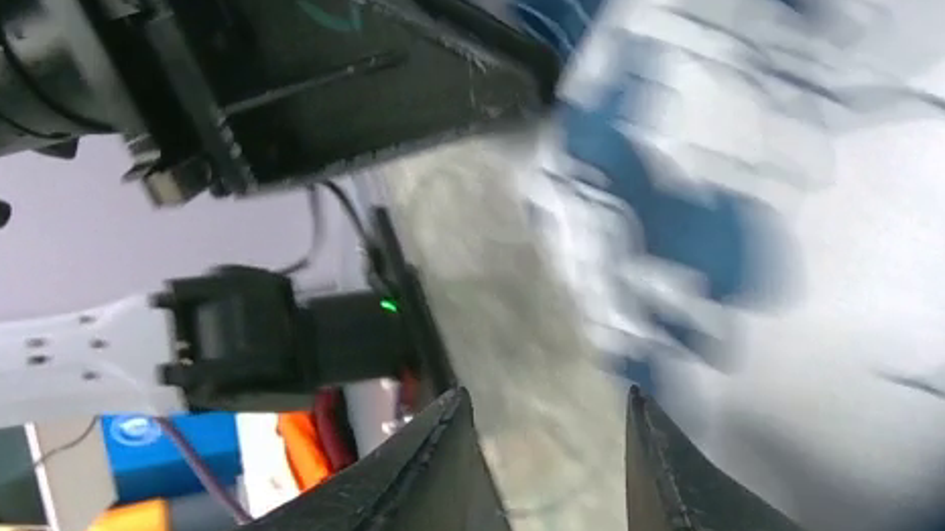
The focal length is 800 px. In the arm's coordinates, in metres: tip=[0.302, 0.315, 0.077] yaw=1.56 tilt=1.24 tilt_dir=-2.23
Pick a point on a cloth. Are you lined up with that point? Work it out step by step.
Cloth: pixel (935, 363)
Where the gripper would land if lowered straight down: (796, 367)
Offset right in the image ≈ 0.031 m
Offset up in the image ≈ 0.010 m
Image right, in the arm's axes = (cos(yaw), sin(yaw)) = (cos(1.56), sin(1.56)) = (0.011, 1.000)
Image up, in the arm's axes = (-sin(yaw), cos(yaw)) = (-1.000, 0.011)
Move = offset right · image right + offset up · image up = 0.031 · (0.011, 1.000) + 0.010 · (-1.000, 0.011) = (-0.010, 0.031) m
Goal = tip + move = (0.302, 0.315) + (-0.010, 0.031) = (0.292, 0.346) m
Length of the move = √((-0.010)² + 0.031²) = 0.033 m
Lined up (within 0.02 m)? 0.033 ≥ 0.02, so no
